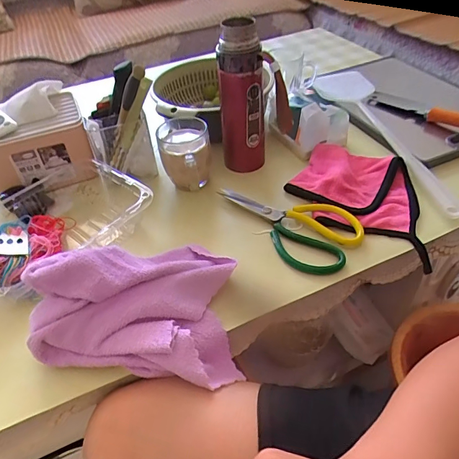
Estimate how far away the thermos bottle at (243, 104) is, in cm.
55.8
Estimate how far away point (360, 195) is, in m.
0.532
